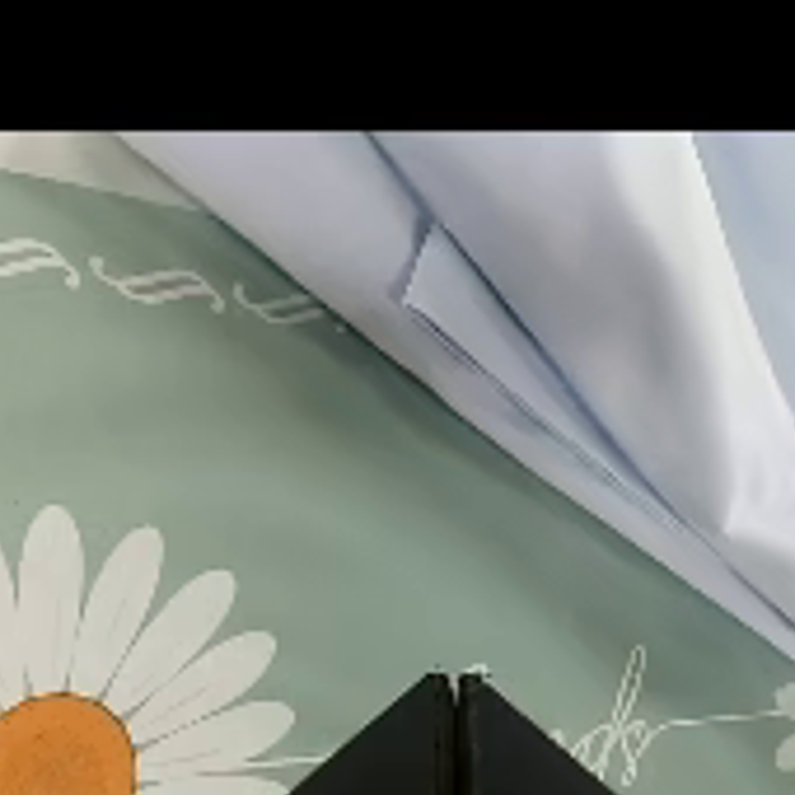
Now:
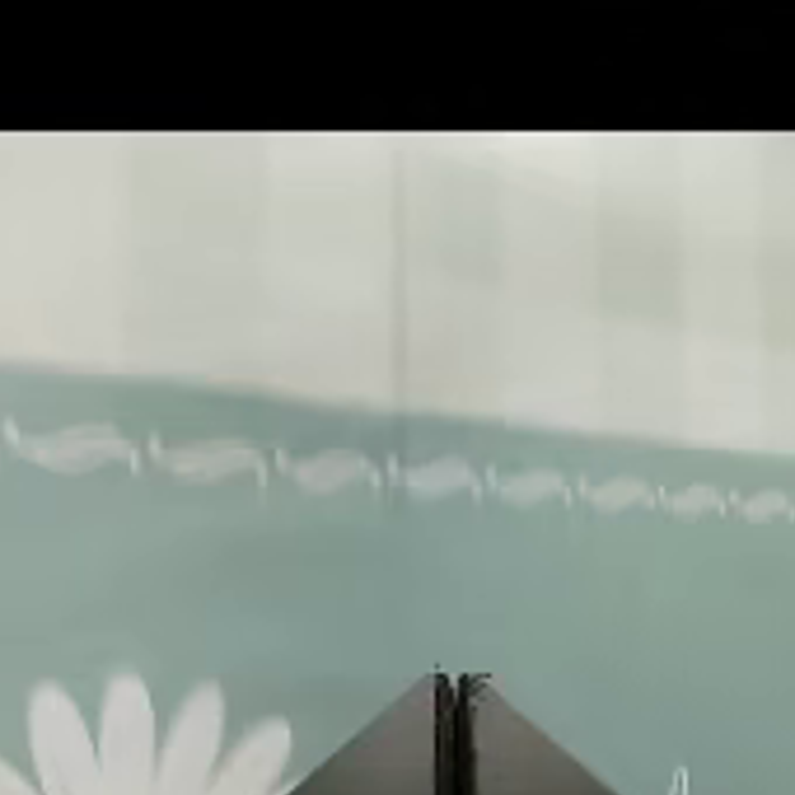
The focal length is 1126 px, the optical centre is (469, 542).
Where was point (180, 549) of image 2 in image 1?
[115, 368]
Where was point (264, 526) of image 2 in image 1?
[211, 349]
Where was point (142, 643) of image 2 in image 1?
[70, 469]
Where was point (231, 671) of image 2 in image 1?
[169, 508]
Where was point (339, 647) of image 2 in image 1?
[288, 491]
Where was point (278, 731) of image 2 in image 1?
[223, 583]
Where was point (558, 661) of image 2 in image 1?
[520, 523]
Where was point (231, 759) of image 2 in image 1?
[165, 605]
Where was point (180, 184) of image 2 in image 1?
out of view
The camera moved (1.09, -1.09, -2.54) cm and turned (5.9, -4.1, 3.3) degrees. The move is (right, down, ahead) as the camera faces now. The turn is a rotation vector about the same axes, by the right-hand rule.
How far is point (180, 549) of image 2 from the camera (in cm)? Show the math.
Match in image 1: (115, 368)
Lens distortion: small
Without the rotation = (115, 368) rotated by (-5.9, 4.1, -3.3) degrees = (199, 505)
Parallax in y = 505 - 549 = -44 px
Pixels from centre = 505 - 542 = -37 px
Depth = (focal length * move down - pixels from centre * move ahead) / parallax = (1126 * (-1.09) - (-37) * (-2.54)) / (-44) = (-1227.34 - 93.98) / (-44) = -1321.32 / (-44) = 30.0 cm
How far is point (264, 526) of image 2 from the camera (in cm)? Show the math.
Match in image 1: (211, 349)
Lens distortion: small
Without the rotation = (211, 349) rotated by (-5.9, 4.1, -3.3) degrees = (290, 481)
Parallax in y = 481 - 526 = -45 px
Pixels from centre = 481 - 542 = -61 px
Depth = (focal length * move down - pixels from centre * move ahead) / parallax = (1126 * (-1.09) - (-61) * (-2.54)) / (-45) = (-1227.34 - 154.94) / (-45) = -1382.28 / (-45) = 30.7 cm
